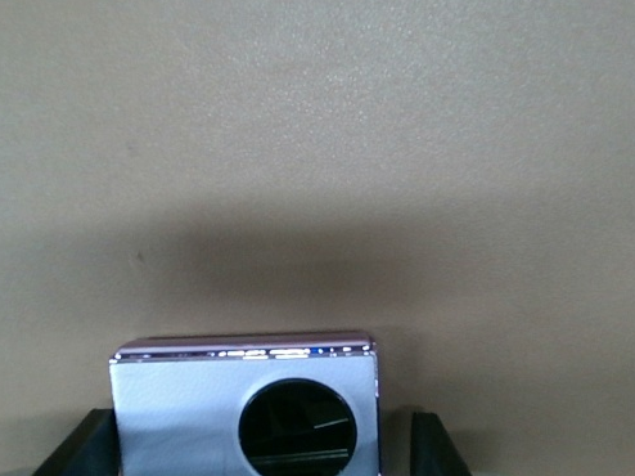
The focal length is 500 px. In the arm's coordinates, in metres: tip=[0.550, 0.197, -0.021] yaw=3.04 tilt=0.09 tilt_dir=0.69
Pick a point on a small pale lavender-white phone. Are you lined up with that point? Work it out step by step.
Small pale lavender-white phone: pixel (244, 427)
Spot straight below the gripper: (265, 423)
Offset right in the image ≈ -0.002 m
Offset up in the image ≈ 0.015 m
Image right, in the arm's axes = (cos(yaw), sin(yaw)) = (cos(3.04), sin(3.04)) = (-0.995, 0.101)
Image up, in the arm's axes = (-sin(yaw), cos(yaw)) = (-0.101, -0.995)
Move = offset right × image right + offset up × image up = -0.002 × (-0.995, 0.101) + 0.015 × (-0.101, -0.995) = (0.000, -0.015) m
Goal = tip + move = (0.550, 0.197) + (0.000, -0.015) = (0.550, 0.182) m
Distance to move = √(0.000² + (-0.015)²) = 0.015 m
Lined up (within 0.02 m)? 0.015 < 0.02, so yes
